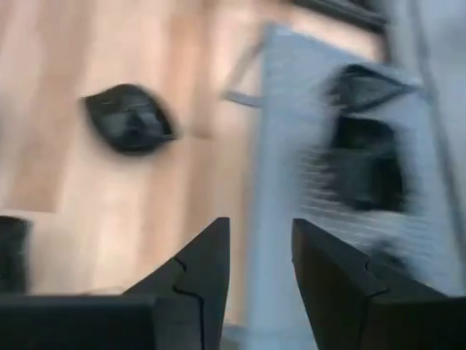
Which way should the camera turn, right or left, for the plate at (126, 117) to still be visible after whatever is at the centre of the current view has left the frame?
left
After mirroring the image top-to-bottom, is the stand at (309, 127) on the right or left side?
right
